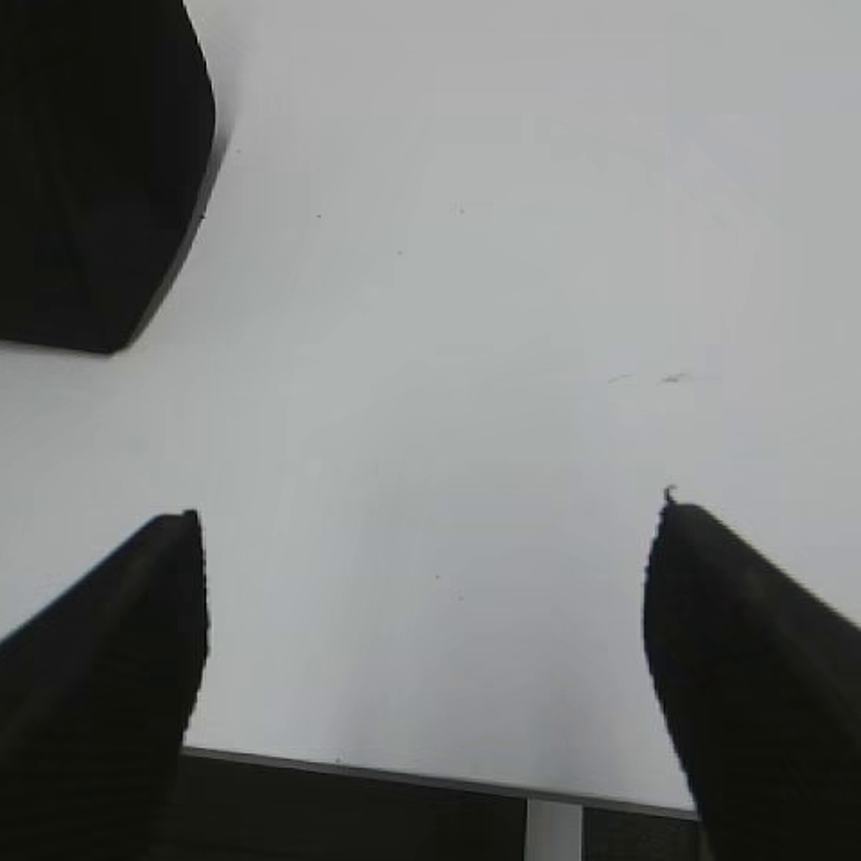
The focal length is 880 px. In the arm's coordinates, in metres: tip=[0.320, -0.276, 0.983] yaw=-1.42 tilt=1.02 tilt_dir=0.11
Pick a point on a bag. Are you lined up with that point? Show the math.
Bag: at (34, 162)
Spot straight below the gripper: (388, 823)
Error right in the image ≈ -0.125 m
Error up in the image ≈ 0.193 m
Image right, in the arm's axes = (cos(yaw), sin(yaw)) = (cos(-1.42), sin(-1.42)) = (0.150, -0.989)
Image up, in the arm's axes = (-sin(yaw), cos(yaw)) = (0.989, 0.150)
Move = error right × image right + error up × image up = -0.125 × (0.150, -0.989) + 0.193 × (0.989, 0.150) = (0.172, 0.153) m
New position = tip + move = (0.320, -0.276) + (0.172, 0.153) = (0.492, -0.123) m
Length of the move = √(0.172² + 0.153²) = 0.230 m
Lined up (within 0.02 m)? 0.230 ≥ 0.02, so no
